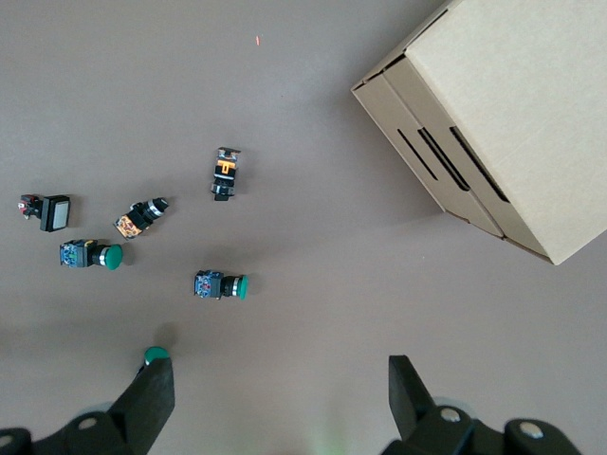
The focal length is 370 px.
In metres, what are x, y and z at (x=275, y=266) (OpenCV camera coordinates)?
(-0.048, 0.061, 0.590)

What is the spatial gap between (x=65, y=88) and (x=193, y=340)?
16.72 inches

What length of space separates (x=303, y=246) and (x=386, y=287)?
157mm

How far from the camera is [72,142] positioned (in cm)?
52.5

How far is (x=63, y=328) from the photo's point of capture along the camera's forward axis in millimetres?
595

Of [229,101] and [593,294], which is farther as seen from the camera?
[593,294]

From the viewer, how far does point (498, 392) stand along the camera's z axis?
2.211 feet

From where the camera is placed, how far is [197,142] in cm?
53.6

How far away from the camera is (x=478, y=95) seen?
297 mm

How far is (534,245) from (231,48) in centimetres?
44.7

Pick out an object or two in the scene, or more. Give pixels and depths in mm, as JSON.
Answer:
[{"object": "green push buttons", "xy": [221, 283], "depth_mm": 564}]

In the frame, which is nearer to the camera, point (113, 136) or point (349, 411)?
point (113, 136)

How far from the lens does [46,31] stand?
48.9 cm

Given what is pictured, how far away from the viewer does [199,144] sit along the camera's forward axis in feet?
1.76

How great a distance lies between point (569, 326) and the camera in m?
0.65

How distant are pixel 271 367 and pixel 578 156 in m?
0.53

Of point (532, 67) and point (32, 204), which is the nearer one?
point (532, 67)

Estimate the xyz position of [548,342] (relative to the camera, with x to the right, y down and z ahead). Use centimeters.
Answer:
(43.7, 20.5, 65.3)
